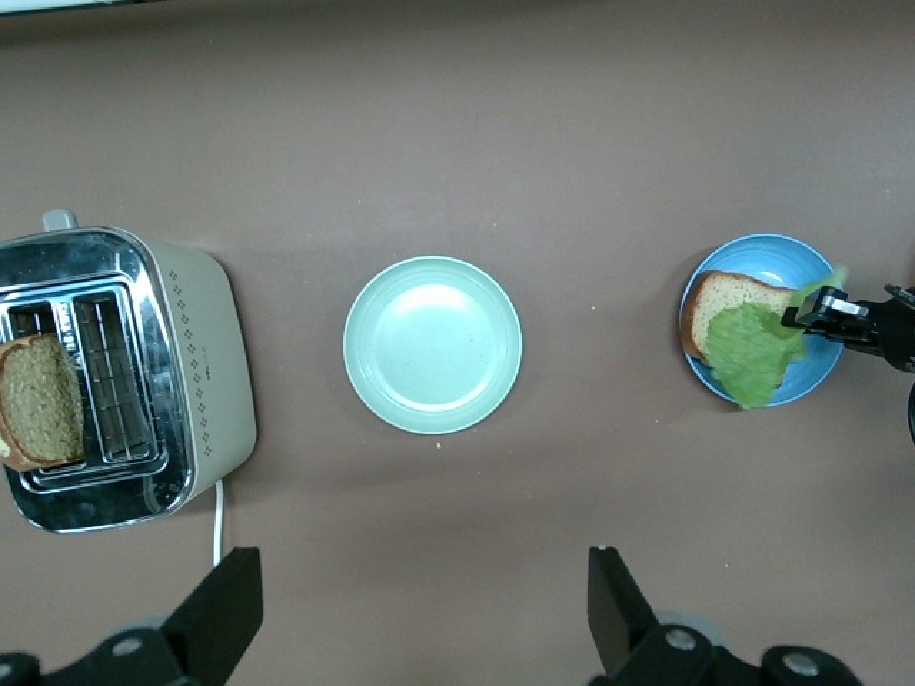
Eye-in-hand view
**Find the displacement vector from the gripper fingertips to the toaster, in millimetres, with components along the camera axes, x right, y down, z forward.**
(-251, -91, 282)

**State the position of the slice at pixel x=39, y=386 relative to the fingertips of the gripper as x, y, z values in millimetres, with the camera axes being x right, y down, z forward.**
(-324, -33, 270)

